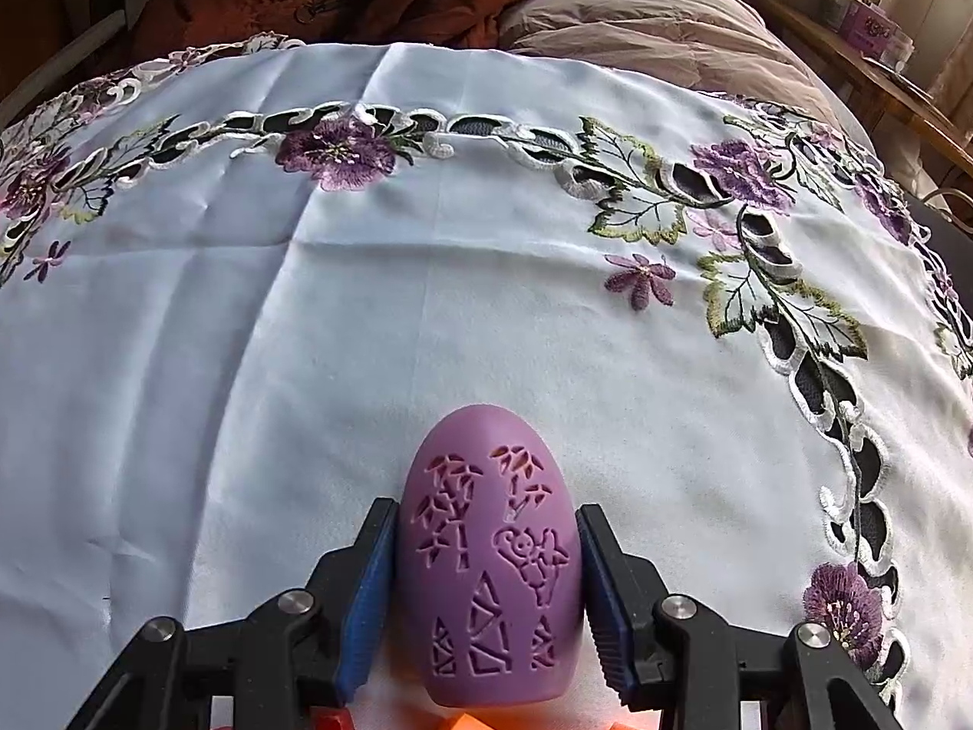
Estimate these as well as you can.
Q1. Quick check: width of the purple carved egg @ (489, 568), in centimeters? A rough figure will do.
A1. 4 cm.

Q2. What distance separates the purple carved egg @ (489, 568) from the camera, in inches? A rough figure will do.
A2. 4 in.

